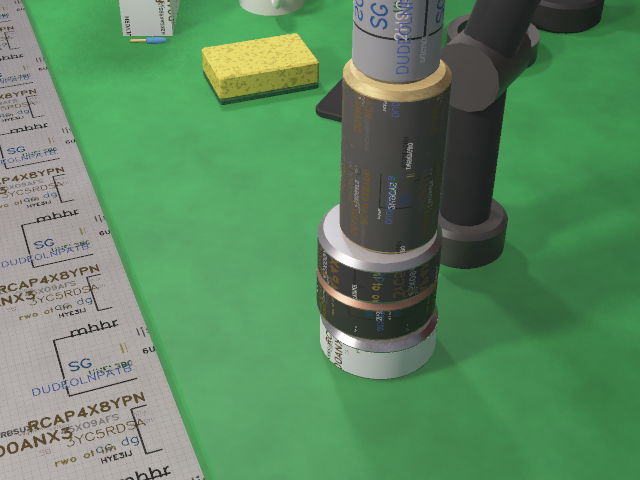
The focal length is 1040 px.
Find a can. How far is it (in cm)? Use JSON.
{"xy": [392, 159], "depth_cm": 63.4}
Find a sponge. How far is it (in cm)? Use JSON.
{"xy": [260, 68], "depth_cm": 103.3}
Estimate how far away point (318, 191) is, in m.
0.92
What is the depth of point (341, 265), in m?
0.69
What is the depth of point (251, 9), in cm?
119.9
